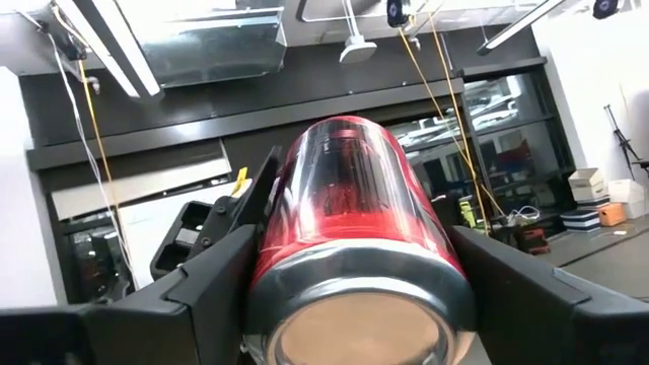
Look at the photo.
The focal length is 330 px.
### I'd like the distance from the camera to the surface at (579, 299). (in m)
around 0.062 metres

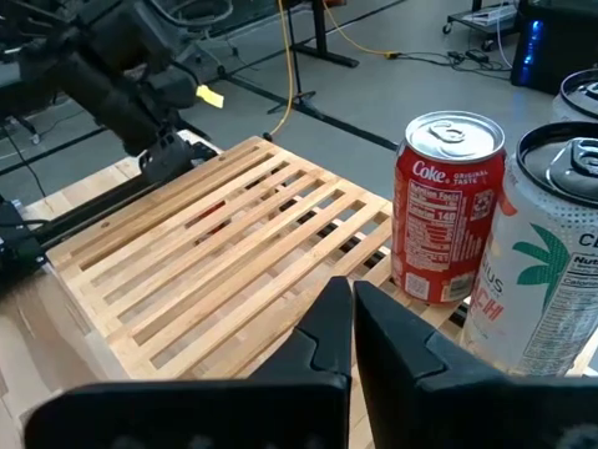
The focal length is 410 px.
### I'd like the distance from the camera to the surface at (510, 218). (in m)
around 0.151 metres

